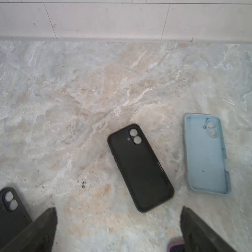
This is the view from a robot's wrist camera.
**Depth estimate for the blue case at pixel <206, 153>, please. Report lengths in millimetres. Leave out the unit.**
278

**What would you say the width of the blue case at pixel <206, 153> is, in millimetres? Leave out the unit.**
81

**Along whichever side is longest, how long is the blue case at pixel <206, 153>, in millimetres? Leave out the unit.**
152

